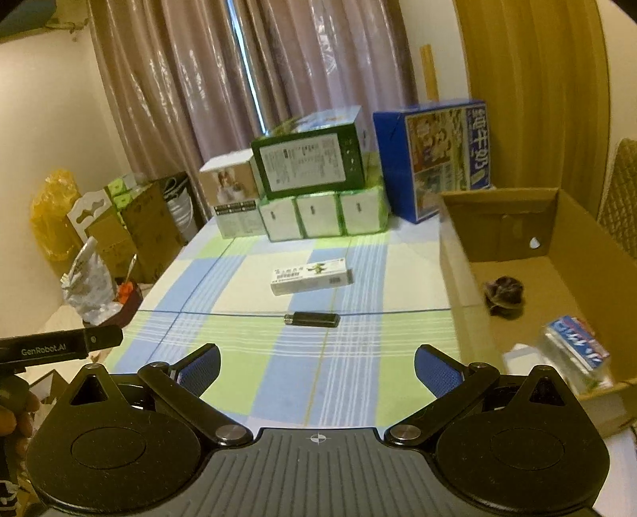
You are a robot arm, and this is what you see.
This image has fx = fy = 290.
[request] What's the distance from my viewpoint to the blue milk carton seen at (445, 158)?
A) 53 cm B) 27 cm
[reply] A
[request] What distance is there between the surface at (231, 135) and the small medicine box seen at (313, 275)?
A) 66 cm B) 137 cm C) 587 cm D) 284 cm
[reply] B
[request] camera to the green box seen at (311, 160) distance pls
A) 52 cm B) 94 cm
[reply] A
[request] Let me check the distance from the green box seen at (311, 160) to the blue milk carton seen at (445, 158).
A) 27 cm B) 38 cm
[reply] A
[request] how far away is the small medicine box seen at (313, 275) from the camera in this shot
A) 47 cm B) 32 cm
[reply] A
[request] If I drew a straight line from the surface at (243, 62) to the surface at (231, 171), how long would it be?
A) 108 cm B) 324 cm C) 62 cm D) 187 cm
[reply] A
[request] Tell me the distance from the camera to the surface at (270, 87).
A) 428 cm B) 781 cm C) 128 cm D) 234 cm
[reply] C
